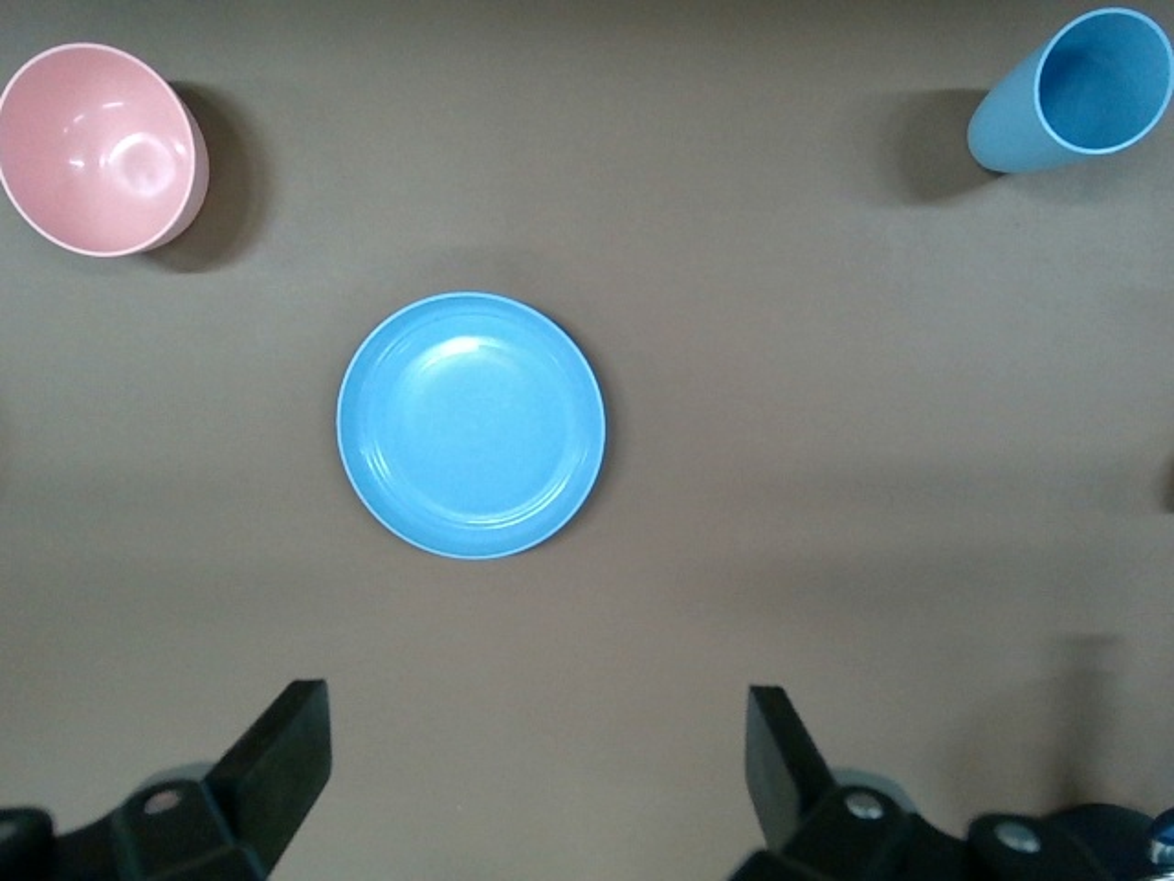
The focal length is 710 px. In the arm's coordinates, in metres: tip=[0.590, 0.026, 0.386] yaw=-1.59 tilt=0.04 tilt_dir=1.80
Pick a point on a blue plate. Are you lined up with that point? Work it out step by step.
Blue plate: at (470, 404)
Spot straight below the gripper: (589, 462)
Offset right in the picture ≈ -0.089 m
Offset up in the picture ≈ 0.043 m
Picture right, in the arm's axes = (cos(yaw), sin(yaw)) = (cos(-1.59), sin(-1.59)) = (-0.019, -1.000)
Picture up, in the arm's axes = (-sin(yaw), cos(yaw)) = (1.000, -0.019)
Move = offset right · picture right + offset up · picture up = -0.089 · (-0.019, -1.000) + 0.043 · (1.000, -0.019) = (0.045, 0.088) m
Goal = tip + move = (0.590, 0.026) + (0.045, 0.088) = (0.635, 0.114) m
Distance to move = √(0.045² + 0.088²) = 0.099 m
Lined up (within 0.02 m)? 0.099 ≥ 0.02, so no
